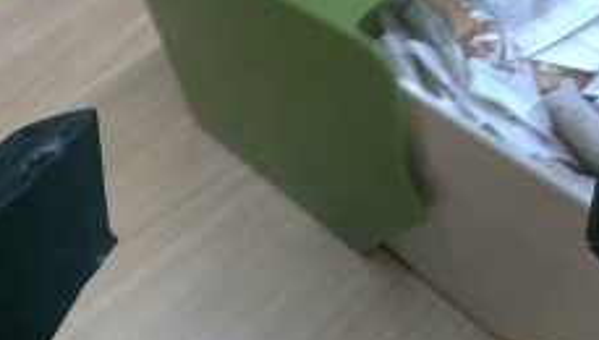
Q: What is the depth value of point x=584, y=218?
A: About 13.3 cm from the camera.
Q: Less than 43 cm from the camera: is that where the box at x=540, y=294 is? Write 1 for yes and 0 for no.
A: 1
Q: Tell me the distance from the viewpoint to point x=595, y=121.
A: Looks like 16.7 cm.
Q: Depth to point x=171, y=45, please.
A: The camera is 25.0 cm from point x=171, y=45.
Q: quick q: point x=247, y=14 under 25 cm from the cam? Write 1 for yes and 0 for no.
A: 1
